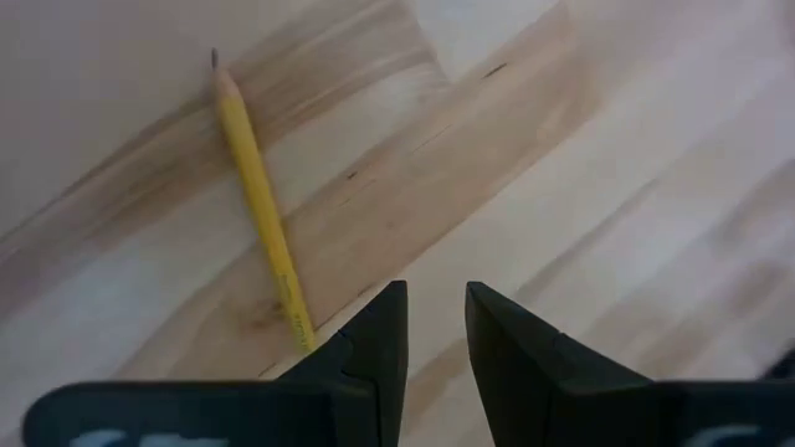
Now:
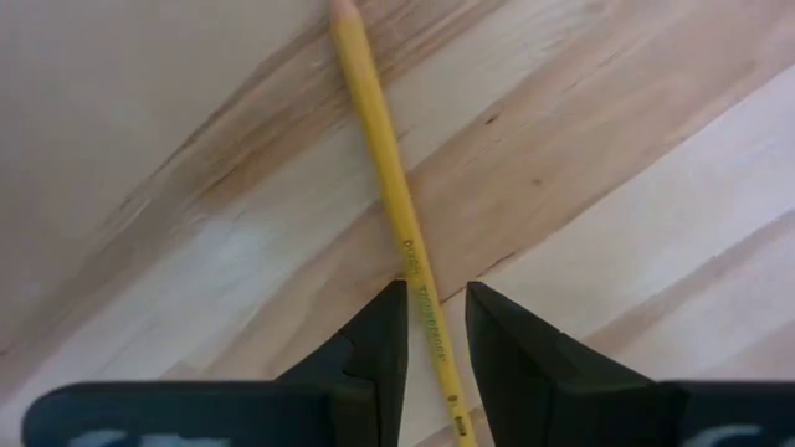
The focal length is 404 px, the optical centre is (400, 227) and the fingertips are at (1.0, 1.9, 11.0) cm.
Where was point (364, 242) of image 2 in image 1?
[246, 277]
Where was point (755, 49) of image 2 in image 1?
[542, 127]
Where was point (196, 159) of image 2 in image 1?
[83, 203]
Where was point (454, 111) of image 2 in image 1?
[321, 168]
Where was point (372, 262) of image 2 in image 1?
[253, 295]
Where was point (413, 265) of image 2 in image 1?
[288, 296]
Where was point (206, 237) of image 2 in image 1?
[91, 274]
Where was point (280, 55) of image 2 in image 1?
[168, 118]
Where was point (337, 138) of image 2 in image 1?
[220, 188]
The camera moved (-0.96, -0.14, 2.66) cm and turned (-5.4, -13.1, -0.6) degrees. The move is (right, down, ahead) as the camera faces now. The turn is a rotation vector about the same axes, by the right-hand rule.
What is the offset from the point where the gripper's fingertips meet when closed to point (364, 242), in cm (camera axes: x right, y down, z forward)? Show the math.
Same point in image 1: (246, 277)
Lens distortion: small
With the camera's turn undone = (246, 277) rotated by (5.4, 13.1, 0.6) degrees = (345, 236)
Disparity in x = 345 − 364 = -19 px
Pixels from centre = 345 − 400 = -55 px
Depth = (focal length × move right − pixels from centre × move ahead) / disparity = (404 × (-0.96) − (-55) × 2.66) / (-19) = (-387.84 − (-146.3)) / (-19) = -241.54 / (-19) = 12.7 cm
Right of the camera = (x − centre x) × depth / focal length = (364 − 400) × 12.7 / 404 = -1.1 cm
Down from the camera = (y − centre y) × depth / focal length = (242 − 227) × 12.7 / 404 = 0.5 cm
Offset = (right, down, depth) − fingertips = (-1.1, 0.5, 12.7) − (1.0, 1.9, 11.0) = (-2.1, -1.4, 1.7) cm
Would the fingertips close on that exact spot? no
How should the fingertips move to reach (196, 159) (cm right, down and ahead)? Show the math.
Same point in image 1: (83, 203)
Lens distortion: small, but there's too little parallax to triangulate reliably
Depth by eye ≈ 10.6 cm
Right of the camera = (x − centre x) × depth / focal length = (196 − 400) × 10.6 / 404 = -5.4 cm
Down from the camera = (y − centre y) × depth / focal length = (159 − 227) × 10.6 / 404 = -1.8 cm
Offset = (right, down, depth) − fingertips = (-5.4, -1.8, 10.6) − (1.0, 1.9, 11.0) = (-6.4, -3.7, -0.4) cm
Would the fingertips close on that exact spot? no
